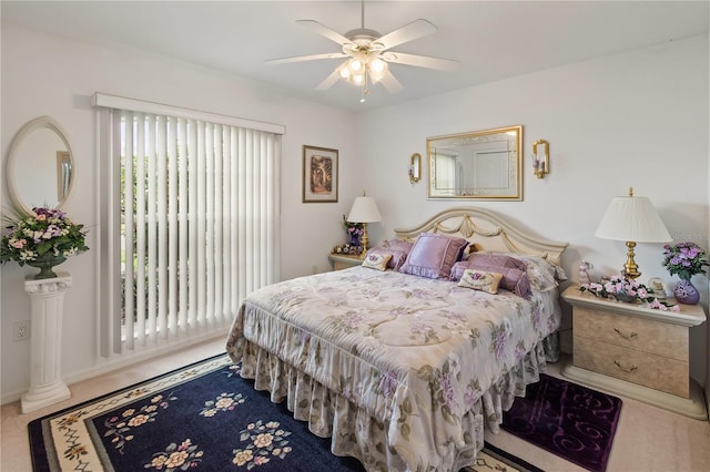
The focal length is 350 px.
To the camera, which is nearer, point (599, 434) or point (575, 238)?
point (599, 434)

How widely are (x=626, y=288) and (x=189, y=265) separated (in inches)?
141

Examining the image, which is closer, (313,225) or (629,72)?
(629,72)

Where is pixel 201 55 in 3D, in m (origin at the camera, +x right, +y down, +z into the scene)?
(-1.30, -1.52, 2.99)

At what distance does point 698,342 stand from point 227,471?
11.1 feet

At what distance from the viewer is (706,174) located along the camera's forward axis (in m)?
2.57

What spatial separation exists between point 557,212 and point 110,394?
3925 mm

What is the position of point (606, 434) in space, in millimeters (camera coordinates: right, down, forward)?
(1487, 1178, 2092)

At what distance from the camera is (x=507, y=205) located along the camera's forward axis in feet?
11.6

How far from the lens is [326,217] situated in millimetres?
4582

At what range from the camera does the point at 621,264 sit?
293 cm

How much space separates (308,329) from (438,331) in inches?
30.2

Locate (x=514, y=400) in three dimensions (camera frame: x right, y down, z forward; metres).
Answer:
(1.10, 1.14, 2.45)

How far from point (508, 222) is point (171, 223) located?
3.18 m

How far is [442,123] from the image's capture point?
3.96 metres

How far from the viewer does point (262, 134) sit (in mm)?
3783

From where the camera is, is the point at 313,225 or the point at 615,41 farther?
the point at 313,225

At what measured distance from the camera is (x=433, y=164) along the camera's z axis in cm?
405

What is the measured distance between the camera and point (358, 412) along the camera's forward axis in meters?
1.84

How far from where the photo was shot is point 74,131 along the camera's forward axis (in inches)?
105

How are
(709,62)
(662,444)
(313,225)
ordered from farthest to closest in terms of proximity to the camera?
(313,225), (709,62), (662,444)

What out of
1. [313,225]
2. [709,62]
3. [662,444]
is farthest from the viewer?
[313,225]

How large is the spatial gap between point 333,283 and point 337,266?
1569mm
